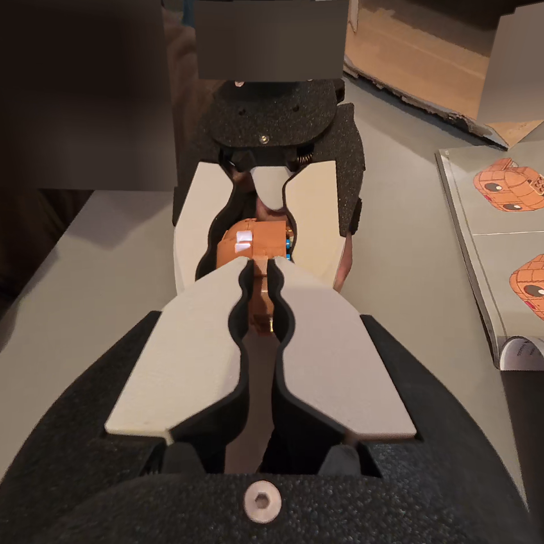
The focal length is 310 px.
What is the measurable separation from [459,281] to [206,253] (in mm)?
191

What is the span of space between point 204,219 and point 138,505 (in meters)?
0.141

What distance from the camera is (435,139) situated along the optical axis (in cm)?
30.5

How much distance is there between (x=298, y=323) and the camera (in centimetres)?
9.2

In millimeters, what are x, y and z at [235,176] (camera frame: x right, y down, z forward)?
(-24, -61, 205)

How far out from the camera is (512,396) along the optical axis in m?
0.202

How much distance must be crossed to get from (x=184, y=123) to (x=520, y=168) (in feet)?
0.954

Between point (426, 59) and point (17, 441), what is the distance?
516mm

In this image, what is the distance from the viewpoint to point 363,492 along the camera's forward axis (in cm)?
5.0

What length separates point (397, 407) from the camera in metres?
0.069

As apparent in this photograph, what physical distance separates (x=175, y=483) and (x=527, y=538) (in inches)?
2.23

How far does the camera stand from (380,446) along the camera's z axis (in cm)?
6.2

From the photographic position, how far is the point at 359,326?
9.2cm

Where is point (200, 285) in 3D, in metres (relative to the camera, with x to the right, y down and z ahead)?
(-0.025, 0.005, 0.107)

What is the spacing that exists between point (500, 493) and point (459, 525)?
1.1 cm

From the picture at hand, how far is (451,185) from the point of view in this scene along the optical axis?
0.899ft

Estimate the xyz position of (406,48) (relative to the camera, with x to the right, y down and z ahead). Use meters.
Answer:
(0.149, -0.248, 0.365)

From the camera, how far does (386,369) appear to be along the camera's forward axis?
7.9 centimetres
